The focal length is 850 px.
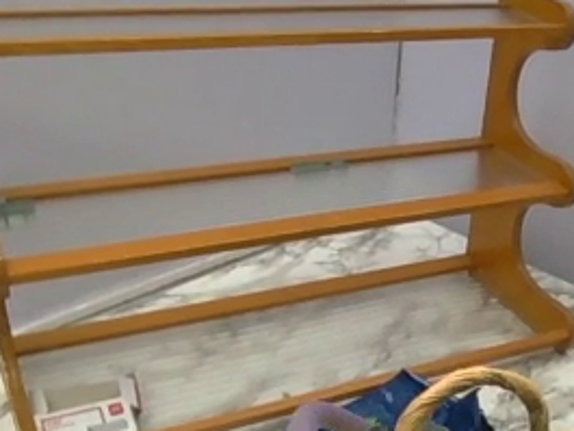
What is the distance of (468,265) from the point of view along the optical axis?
3.010 ft

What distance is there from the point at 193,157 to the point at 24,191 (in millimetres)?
238

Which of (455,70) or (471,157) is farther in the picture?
(455,70)

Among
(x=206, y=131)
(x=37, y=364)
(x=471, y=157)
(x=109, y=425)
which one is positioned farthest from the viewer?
(x=206, y=131)

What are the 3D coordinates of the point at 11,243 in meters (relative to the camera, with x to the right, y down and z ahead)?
(-0.192, 0.023, 0.649)

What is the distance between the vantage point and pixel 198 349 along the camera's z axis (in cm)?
79.1

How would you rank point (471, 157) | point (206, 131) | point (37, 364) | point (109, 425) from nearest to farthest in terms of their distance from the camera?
point (109, 425)
point (37, 364)
point (471, 157)
point (206, 131)

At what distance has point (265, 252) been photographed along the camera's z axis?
96.9 cm

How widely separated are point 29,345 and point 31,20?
271 mm

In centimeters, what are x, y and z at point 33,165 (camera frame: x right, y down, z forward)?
(-21.7, -4.0, 80.8)

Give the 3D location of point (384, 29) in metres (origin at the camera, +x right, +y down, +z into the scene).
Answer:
(0.077, -0.143, 0.681)

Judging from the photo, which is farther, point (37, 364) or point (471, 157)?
point (471, 157)

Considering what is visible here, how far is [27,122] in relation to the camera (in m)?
0.793

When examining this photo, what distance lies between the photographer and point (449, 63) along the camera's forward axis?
40.85 inches

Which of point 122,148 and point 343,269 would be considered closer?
point 122,148

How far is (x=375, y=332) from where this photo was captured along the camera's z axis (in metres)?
0.822

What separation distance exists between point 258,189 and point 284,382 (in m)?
0.168

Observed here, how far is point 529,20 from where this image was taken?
29.02 inches

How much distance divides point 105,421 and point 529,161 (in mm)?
448

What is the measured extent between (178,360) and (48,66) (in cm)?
27.2

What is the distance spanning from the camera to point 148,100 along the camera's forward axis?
866mm

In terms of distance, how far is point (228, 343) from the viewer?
2.634 feet

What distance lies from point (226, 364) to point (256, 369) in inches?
1.09
